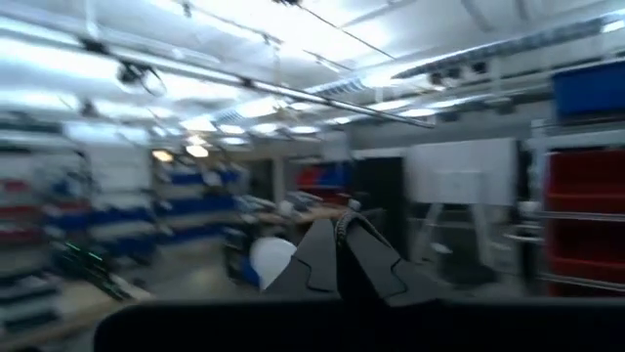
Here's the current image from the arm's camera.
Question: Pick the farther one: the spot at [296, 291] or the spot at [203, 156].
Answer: the spot at [203, 156]

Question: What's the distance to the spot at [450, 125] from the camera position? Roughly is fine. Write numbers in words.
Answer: four hundred thirty-six centimetres

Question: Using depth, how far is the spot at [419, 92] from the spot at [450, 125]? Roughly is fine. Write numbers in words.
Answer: sixty-four centimetres

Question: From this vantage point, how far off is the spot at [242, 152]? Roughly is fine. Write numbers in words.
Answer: four hundred eighty-four centimetres

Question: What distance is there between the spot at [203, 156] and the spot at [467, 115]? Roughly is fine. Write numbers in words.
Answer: three hundred seventy-two centimetres

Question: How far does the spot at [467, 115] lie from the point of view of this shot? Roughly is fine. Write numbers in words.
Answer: four hundred twenty-three centimetres

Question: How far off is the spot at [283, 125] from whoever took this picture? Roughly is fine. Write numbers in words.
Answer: four hundred ninety-five centimetres

